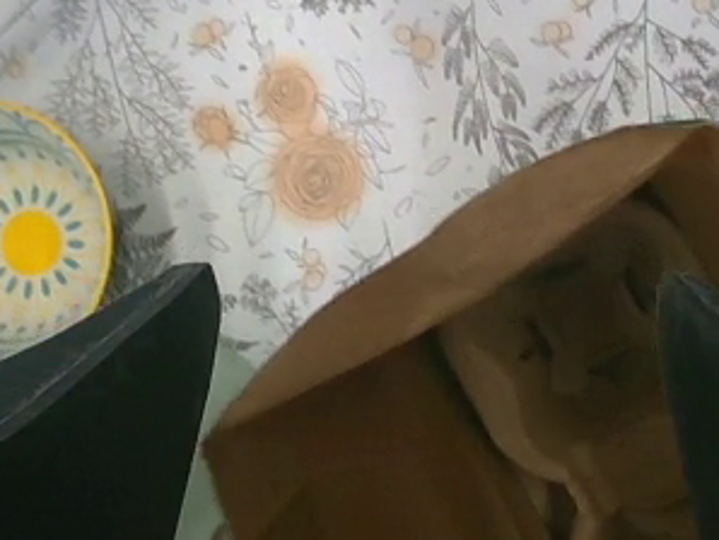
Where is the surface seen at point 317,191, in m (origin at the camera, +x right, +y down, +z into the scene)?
(-0.019, -0.037, 0.446)

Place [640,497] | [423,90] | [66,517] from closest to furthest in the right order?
[66,517], [640,497], [423,90]

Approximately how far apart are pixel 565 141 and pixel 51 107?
0.249 metres

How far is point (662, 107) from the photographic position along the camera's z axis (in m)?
0.412

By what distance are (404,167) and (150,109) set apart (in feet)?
0.416

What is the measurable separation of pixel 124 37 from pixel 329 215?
0.134 m

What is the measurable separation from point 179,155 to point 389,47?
0.371ft

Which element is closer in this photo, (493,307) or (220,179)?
(493,307)

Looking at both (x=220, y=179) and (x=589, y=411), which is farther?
(x=220, y=179)

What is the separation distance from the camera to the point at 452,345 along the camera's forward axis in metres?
0.391

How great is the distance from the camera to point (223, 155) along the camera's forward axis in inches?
17.89

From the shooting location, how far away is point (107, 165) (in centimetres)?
46.6

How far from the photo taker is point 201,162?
0.457 m

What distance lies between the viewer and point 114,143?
1.526 ft

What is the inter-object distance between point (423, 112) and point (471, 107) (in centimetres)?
2.3

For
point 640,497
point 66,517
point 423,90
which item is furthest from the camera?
point 423,90

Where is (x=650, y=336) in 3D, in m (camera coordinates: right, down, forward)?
(0.121, 0.027, 0.388)

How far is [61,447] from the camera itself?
0.097m

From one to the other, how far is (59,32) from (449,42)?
0.634ft

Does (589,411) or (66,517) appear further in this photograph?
(589,411)

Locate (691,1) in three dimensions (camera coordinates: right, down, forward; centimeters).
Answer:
(15.0, -12.2, 40.9)

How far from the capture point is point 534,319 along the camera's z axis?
15.54 inches

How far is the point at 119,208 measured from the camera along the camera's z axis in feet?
1.527
